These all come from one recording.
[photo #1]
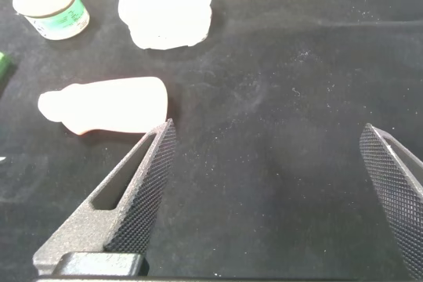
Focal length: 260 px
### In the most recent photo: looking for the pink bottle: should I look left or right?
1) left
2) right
1

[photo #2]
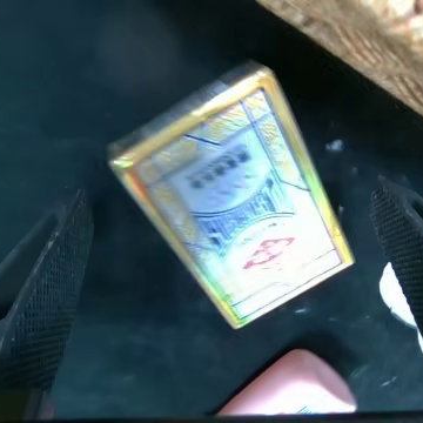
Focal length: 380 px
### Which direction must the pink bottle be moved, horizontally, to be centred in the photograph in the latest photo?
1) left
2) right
1

